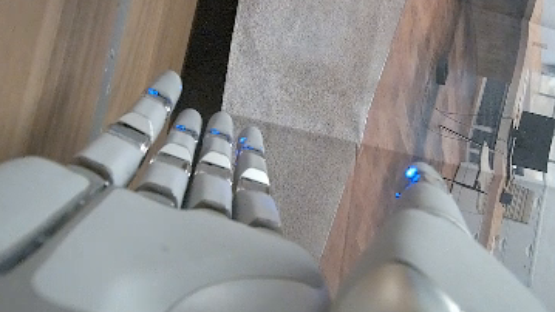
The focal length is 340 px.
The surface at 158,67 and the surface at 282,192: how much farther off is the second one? roughly 110 mm
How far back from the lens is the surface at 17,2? roughly 136 mm
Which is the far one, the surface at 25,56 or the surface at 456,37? the surface at 456,37
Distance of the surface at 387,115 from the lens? roughly 480 mm
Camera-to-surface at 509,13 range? roughly 494 mm
